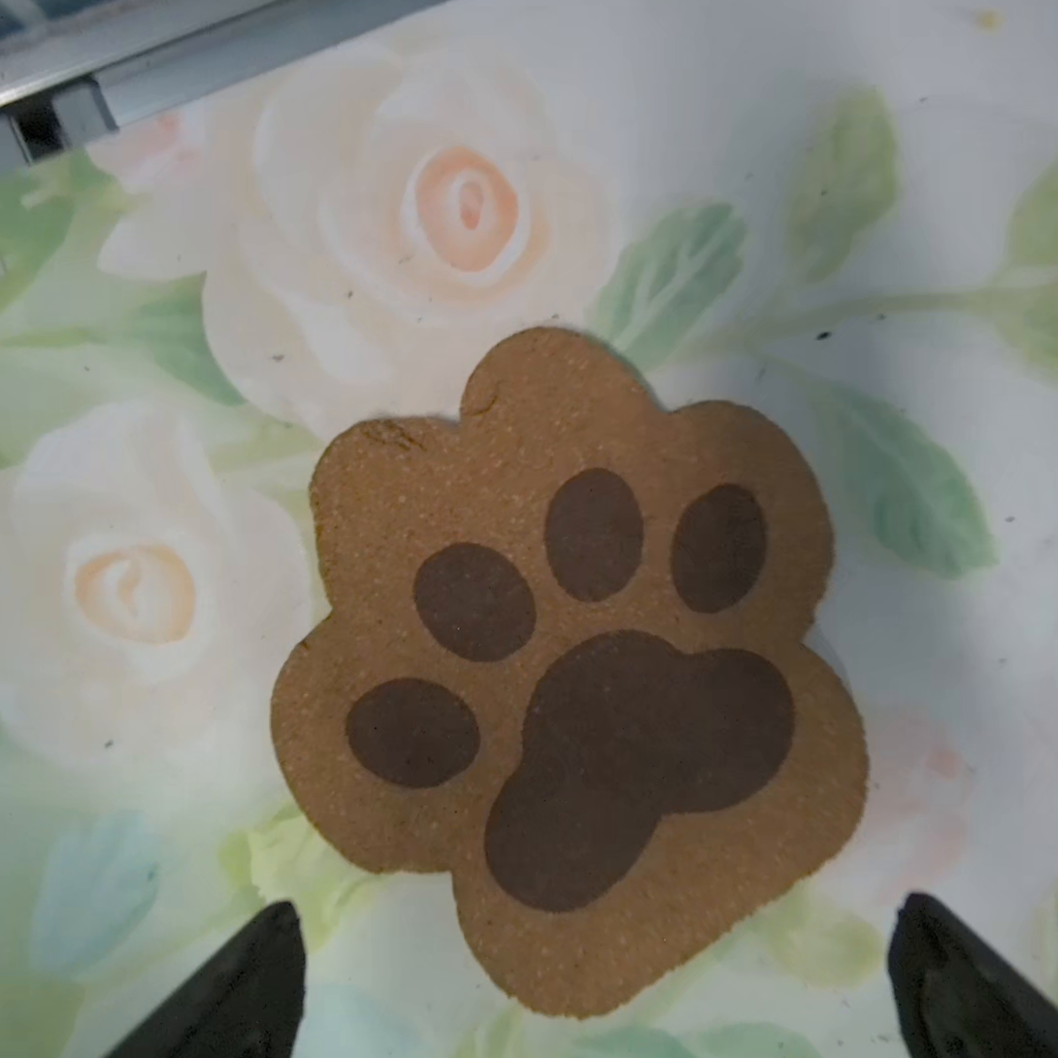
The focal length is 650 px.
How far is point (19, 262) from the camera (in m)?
0.12
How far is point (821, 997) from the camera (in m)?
0.14
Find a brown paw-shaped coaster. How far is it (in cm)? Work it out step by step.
Position in the image: (564, 719)
Edge pixels: (318, 829), (818, 493)
Span in the image = sqrt((818 - 318)^2 + (829 - 493)^2) = 602 px
Actual span: about 12.0 cm
Depth = focal length * actual span / span in the image = 650 * 12.0 / 602 = 13.0 cm
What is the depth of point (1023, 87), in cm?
15.3
